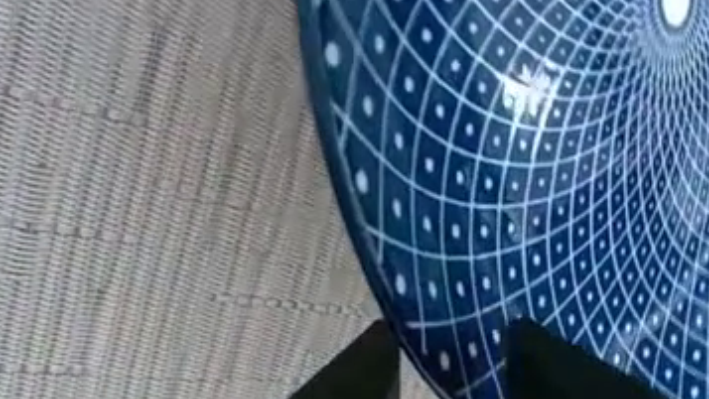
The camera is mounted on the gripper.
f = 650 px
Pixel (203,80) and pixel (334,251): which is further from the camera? Pixel (334,251) sits farther back.
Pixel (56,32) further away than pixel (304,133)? no
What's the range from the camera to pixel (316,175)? Close to 15.4 cm.
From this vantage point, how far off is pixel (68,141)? The depth is 13.1 cm.
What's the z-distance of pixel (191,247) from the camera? Approximately 14.6 cm.
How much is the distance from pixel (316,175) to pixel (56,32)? I'd say 6.1 cm.
